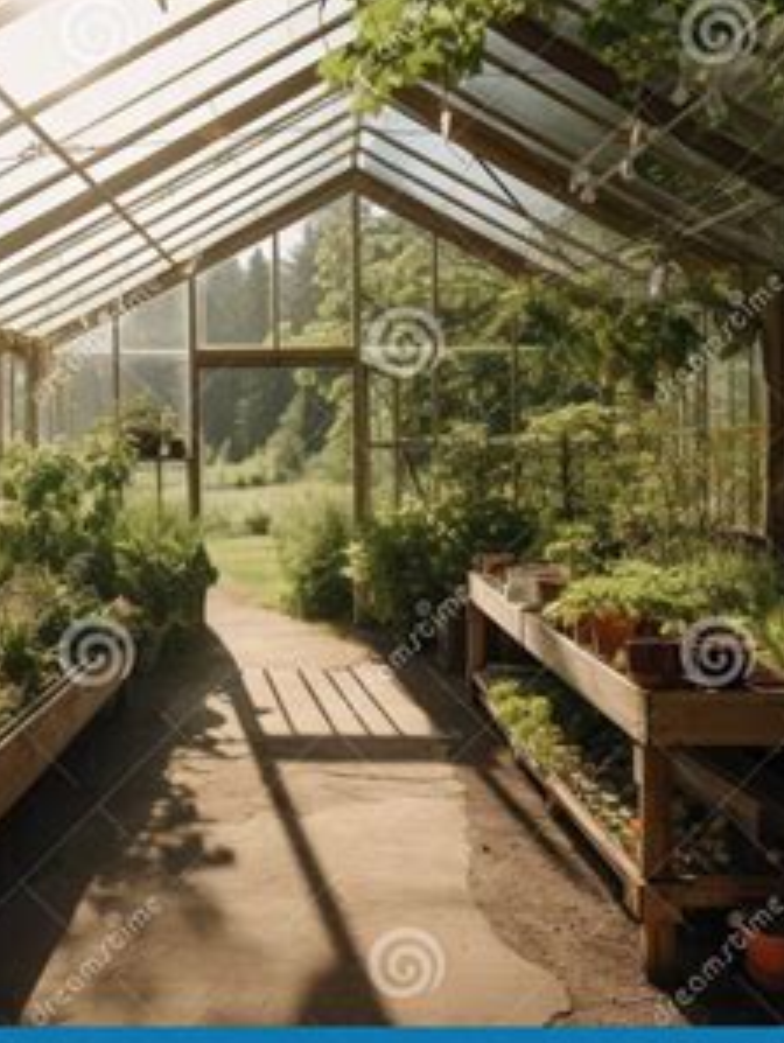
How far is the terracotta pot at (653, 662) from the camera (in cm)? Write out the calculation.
Endpoints: (625, 662), (681, 662)
True size ≈ 18.0 cm
Size in the image = 681 - 625 = 56 px
Focal length ≈ 1230 px
Depth = focal length * true size / size in the image = 1230 * 18.0 / 56 = 395.4 cm
